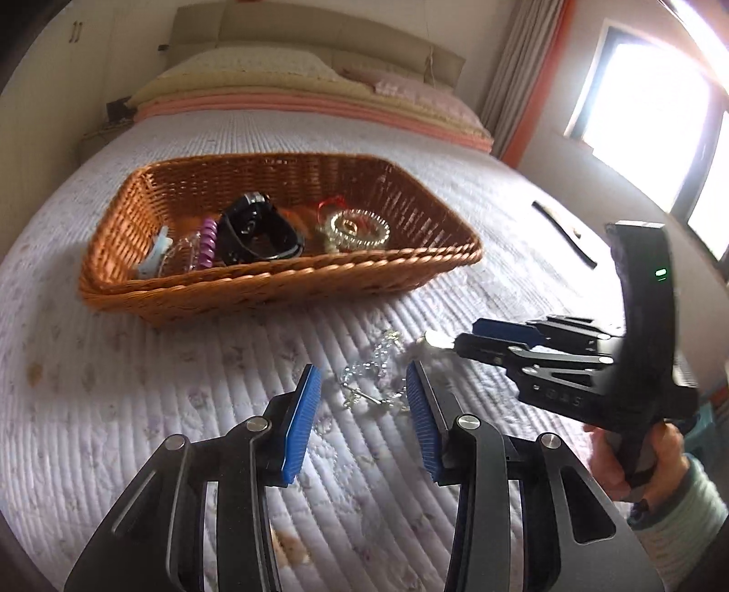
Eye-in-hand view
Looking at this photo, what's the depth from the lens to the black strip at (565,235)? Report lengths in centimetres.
60

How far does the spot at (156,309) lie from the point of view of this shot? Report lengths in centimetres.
13

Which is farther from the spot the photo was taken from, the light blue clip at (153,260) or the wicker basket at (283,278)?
light blue clip

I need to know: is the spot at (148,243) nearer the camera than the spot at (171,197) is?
Yes.

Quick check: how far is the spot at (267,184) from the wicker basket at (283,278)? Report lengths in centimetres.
17

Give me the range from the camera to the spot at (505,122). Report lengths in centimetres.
163

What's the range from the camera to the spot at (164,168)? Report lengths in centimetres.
19

